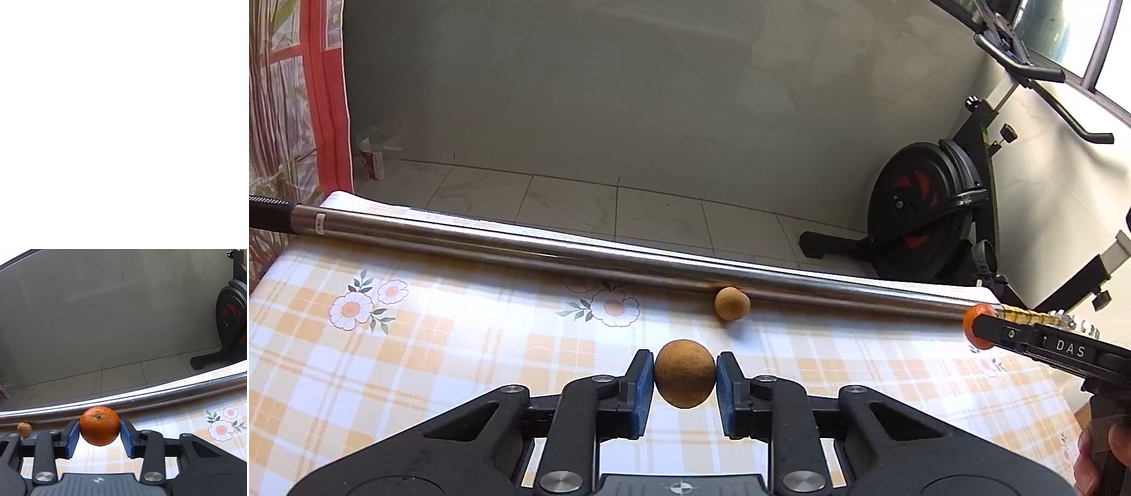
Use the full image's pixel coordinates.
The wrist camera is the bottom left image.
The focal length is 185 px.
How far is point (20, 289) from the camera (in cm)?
109.4
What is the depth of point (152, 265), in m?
0.961
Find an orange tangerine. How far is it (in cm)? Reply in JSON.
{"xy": [100, 425], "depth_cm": 13.3}
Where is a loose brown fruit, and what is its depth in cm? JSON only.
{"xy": [25, 429], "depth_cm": 30.8}
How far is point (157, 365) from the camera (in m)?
1.252
